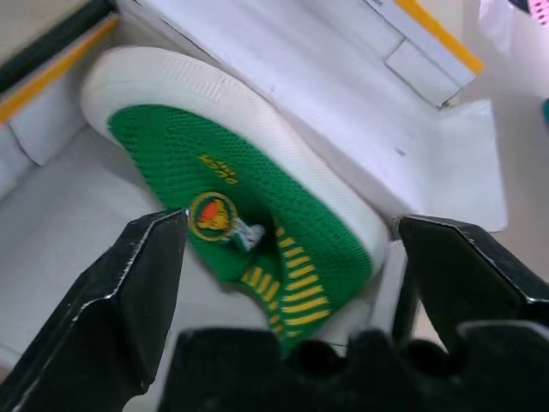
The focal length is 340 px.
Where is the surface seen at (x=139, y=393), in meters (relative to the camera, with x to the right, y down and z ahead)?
(-0.026, 0.038, 0.068)

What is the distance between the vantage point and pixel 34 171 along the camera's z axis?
135 millimetres

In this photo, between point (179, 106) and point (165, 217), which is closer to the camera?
point (165, 217)

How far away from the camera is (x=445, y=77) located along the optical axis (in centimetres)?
17.8

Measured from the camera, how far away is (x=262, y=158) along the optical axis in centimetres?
11.6

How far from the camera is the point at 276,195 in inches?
4.75

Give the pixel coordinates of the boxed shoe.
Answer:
(249,215)

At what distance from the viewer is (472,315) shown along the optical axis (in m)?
0.068

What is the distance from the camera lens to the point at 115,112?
122 mm

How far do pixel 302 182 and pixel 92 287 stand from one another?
0.075 m

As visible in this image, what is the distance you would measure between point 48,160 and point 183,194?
0.190ft

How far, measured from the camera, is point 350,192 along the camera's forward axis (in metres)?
0.124

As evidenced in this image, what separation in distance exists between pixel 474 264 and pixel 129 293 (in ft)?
0.220

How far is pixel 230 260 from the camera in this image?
14.5cm

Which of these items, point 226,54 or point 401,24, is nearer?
point 226,54

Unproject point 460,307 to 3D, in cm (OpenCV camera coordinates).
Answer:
(4.1, 2.2, 7.2)

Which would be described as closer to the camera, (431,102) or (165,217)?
(165,217)
